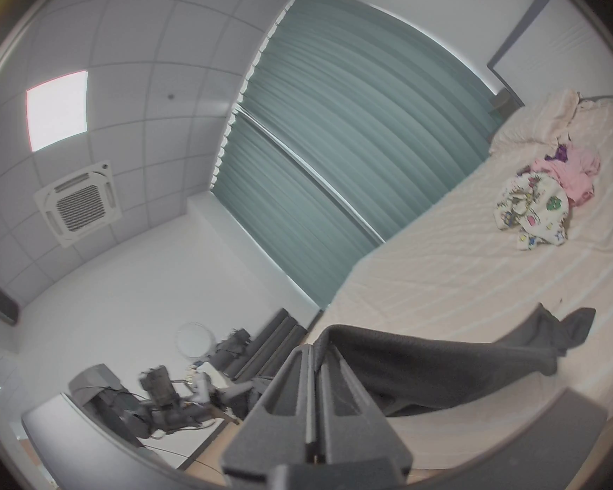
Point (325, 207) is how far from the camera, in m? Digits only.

2.09

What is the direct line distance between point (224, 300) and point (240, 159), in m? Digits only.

2.07

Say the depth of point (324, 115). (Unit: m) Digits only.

1.62

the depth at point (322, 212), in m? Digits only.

2.14

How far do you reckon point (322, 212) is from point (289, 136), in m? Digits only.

0.96

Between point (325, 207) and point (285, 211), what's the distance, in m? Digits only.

0.61

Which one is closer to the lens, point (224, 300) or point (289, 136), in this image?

point (289, 136)

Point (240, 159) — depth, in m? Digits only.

2.41

